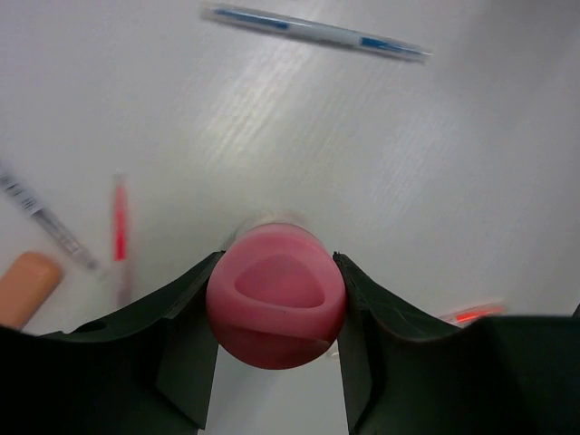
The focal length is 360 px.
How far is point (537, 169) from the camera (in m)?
0.278
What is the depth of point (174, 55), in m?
0.214
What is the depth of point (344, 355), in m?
0.113
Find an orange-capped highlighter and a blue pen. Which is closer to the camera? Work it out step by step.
Orange-capped highlighter: at (33, 275), depth ≈ 19.7 cm
Blue pen: at (250, 18), depth ≈ 22.0 cm
Depths: 19.7 < 22.0
Closer: orange-capped highlighter
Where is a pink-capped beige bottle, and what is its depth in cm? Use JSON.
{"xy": [276, 296], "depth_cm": 10.5}
